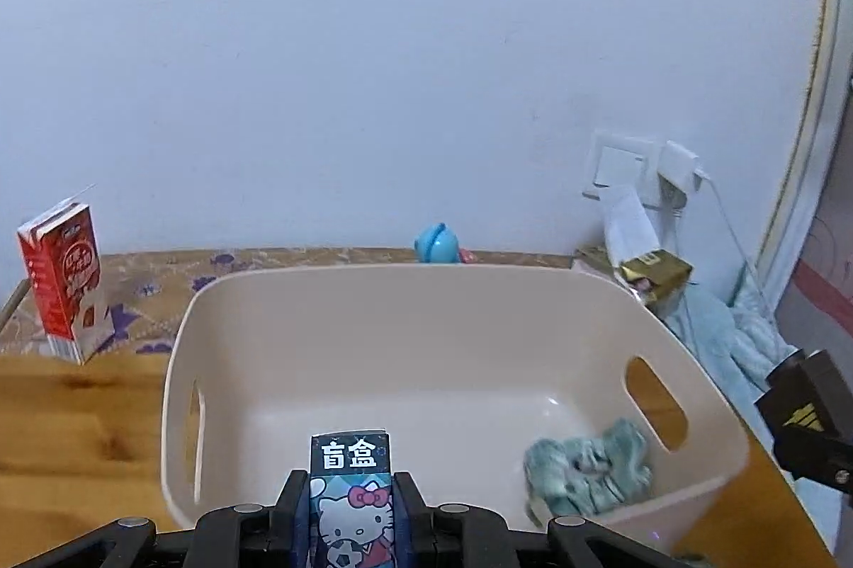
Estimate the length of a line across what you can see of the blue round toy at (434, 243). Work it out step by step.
Actual size ~ 4.5 cm
Edges: (414, 243), (458, 243)
Size in pixels = 458 - 414 = 44 px
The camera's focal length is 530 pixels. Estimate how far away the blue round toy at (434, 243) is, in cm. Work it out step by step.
Depth = focal length * actual size / size in pixels = 530 * 4.5 / 44 = 54.2 cm
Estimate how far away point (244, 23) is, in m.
0.455
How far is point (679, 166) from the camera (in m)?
0.546
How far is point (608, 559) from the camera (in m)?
0.084
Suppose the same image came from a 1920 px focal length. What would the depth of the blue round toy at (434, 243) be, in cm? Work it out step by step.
Depth = focal length * actual size / size in pixels = 1920 * 4.5 / 44 = 196.4 cm
